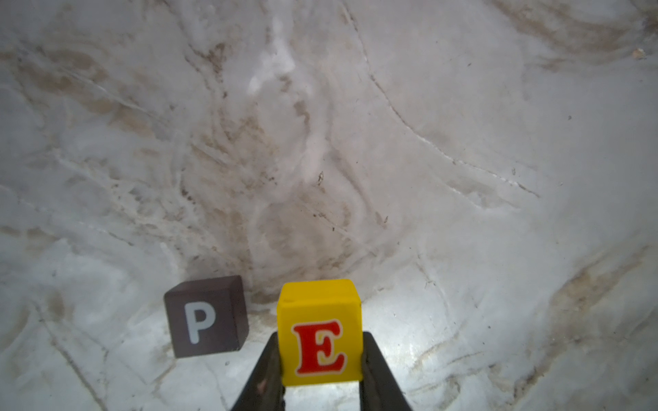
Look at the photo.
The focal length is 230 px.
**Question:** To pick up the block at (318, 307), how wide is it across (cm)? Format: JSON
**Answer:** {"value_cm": 2.8}

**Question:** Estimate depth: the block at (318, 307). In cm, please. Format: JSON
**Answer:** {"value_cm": 7.7}

